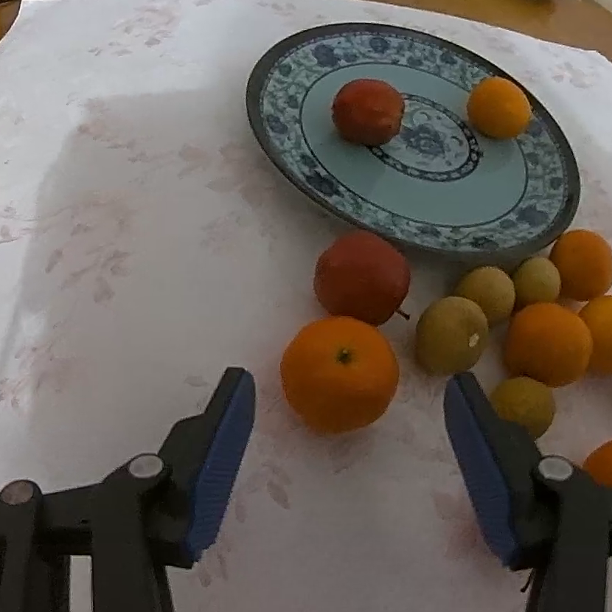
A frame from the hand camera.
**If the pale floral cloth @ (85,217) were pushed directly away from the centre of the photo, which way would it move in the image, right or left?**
left

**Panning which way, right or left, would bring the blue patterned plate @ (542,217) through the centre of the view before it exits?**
right

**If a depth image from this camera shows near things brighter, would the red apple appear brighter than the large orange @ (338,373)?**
no

